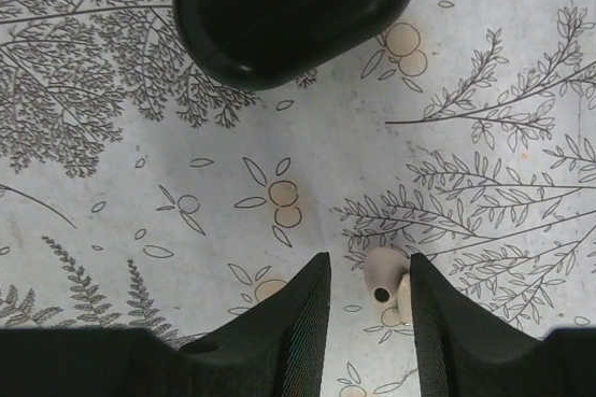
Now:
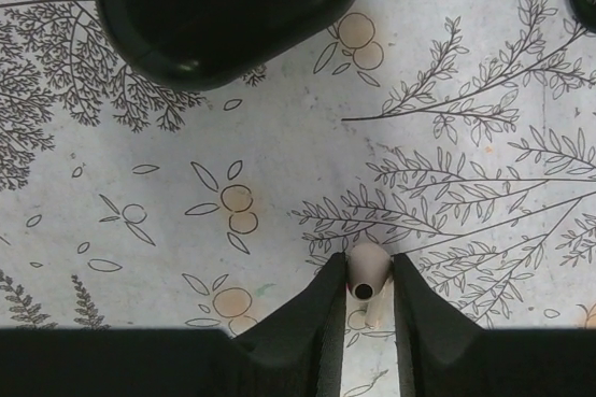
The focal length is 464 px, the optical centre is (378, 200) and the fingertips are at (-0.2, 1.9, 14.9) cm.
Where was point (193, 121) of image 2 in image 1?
[247, 119]
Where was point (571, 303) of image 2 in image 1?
out of view
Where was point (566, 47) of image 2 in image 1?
out of view
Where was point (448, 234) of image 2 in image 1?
[482, 236]
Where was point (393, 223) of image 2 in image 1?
[429, 224]
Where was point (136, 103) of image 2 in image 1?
[197, 101]
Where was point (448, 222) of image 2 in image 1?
[482, 225]
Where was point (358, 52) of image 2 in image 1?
[404, 59]
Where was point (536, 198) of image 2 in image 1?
[569, 205]
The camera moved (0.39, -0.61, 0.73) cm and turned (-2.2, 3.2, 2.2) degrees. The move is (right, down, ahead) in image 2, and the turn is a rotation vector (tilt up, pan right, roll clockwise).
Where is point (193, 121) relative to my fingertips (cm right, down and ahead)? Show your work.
Same point in image 1: (247, 119)
Lens distortion: small
With the camera's turn undone = (247, 119) rotated by (2.2, -3.2, -2.2) degrees = (214, 105)
Disparity in x = 214 - 193 = 21 px
Pixels from centre = 214 - 378 = -164 px
Depth = (focal length · move right - pixels from centre · move ahead) / disparity = (464 · 0.39 - (-164) · 0.73) / 21 = (180.96 - (-119.72)) / 21 = 300.68 / 21 = 14.3 cm
Right of the camera = (x - centre x) · depth / focal length = (193 - 378) · 14.3 / 464 = -5.7 cm
Down from the camera = (y - centre y) · depth / focal length = (121 - 200) · 14.3 / 464 = -2.4 cm
Offset = (right, down, depth) - fingertips = (-5.7, -2.4, 14.3) - (-0.2, 1.9, 14.9) = (-5.5, -4.3, -0.6) cm
Would closing now pinch that exact spot? no
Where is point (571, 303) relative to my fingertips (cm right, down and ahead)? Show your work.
Same point in image 1: out of view, so can't triangulate
Depth by eye ≈ 16.6 cm
Right of the camera = (x - centre x) · depth / focal length = (571 - 378) · 16.6 / 464 = 6.9 cm
Down from the camera = (y - centre y) · depth / focal length = (303 - 200) · 16.6 / 464 = 3.7 cm
Offset = (right, down, depth) - fingertips = (6.9, 3.7, 16.6) - (-0.2, 1.9, 14.9) = (7.1, 1.8, 1.7) cm
Would closing now pinch that exact spot? no
